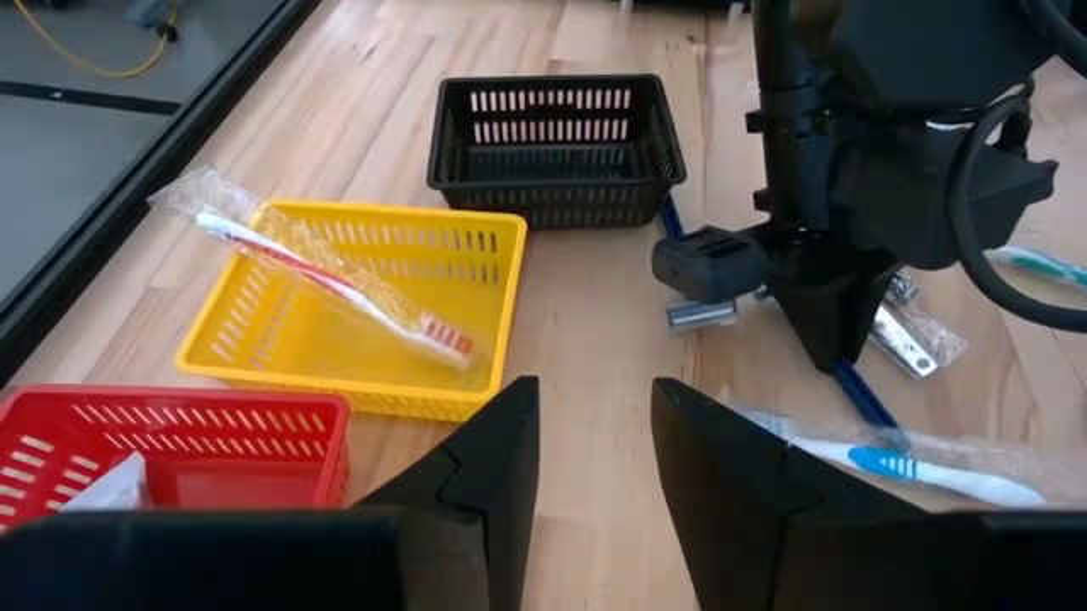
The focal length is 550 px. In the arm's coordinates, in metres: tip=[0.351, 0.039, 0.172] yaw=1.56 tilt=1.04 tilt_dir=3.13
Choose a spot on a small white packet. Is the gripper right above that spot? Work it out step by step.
Small white packet: at (114, 493)
Spot straight below the gripper: (574, 603)
Gap right in the picture: about -0.213 m
Gap up in the picture: about 0.041 m
Picture right, in the arm's axes = (cos(yaw), sin(yaw)) = (cos(1.56), sin(1.56)) = (0.011, 1.000)
Picture up, in the arm's axes = (-sin(yaw), cos(yaw)) = (-1.000, 0.011)
Move = gap right * picture right + gap up * picture up = -0.213 * (0.011, 1.000) + 0.041 * (-1.000, 0.011) = (-0.043, -0.213) m
New position = tip + move = (0.351, 0.039) + (-0.043, -0.213) = (0.308, -0.174) m
Distance to move = sqrt((-0.043)^2 + (-0.213)^2) = 0.217 m
Lined up (within 0.02 m)? 0.217 >= 0.02, so no
